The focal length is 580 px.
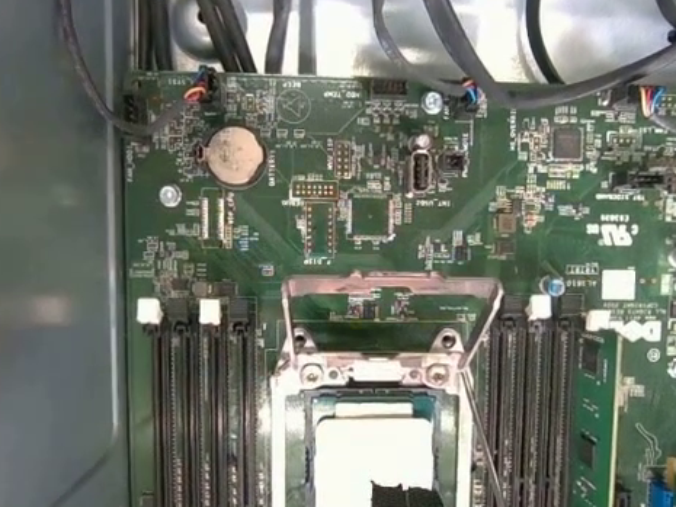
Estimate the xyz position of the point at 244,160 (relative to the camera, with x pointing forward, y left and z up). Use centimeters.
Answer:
(21.0, 3.3, 3.3)

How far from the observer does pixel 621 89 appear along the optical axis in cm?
21.7

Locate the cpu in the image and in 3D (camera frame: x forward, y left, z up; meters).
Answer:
[369, 462], at (0.210, -0.012, -0.078)

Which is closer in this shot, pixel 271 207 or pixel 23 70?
pixel 23 70

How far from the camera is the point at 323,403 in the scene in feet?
0.697

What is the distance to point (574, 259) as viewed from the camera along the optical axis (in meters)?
0.219

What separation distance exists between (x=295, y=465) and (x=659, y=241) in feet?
0.545

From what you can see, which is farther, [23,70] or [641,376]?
[641,376]

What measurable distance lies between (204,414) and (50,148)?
4.17 inches

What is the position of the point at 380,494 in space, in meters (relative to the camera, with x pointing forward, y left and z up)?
(0.146, -0.011, -0.063)

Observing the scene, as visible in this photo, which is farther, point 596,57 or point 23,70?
point 596,57

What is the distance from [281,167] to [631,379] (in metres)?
0.160

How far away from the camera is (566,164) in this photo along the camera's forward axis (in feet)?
0.716

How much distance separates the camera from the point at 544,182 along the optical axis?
0.218 meters

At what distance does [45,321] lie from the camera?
0.162 m

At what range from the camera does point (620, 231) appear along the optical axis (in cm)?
21.9

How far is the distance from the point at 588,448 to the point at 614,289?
62 mm

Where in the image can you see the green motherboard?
(346,153)

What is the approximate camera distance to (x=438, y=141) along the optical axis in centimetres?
21.8
